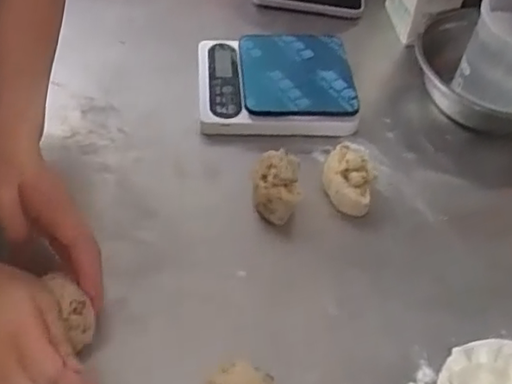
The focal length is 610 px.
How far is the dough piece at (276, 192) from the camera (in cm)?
58.8
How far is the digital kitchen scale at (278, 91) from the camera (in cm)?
69.8
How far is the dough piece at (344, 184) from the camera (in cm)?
60.5
